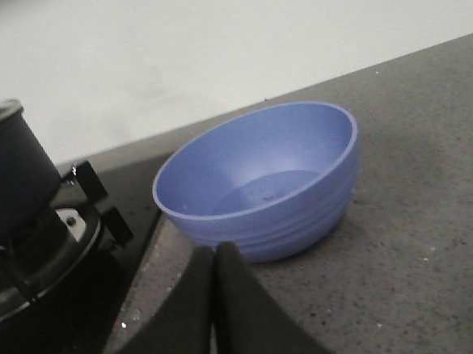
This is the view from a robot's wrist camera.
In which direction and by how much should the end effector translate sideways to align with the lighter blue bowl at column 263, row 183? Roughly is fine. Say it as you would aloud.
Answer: Forty-three millimetres to the right
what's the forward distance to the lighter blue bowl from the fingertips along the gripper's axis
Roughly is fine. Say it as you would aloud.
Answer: Two hundred twenty millimetres
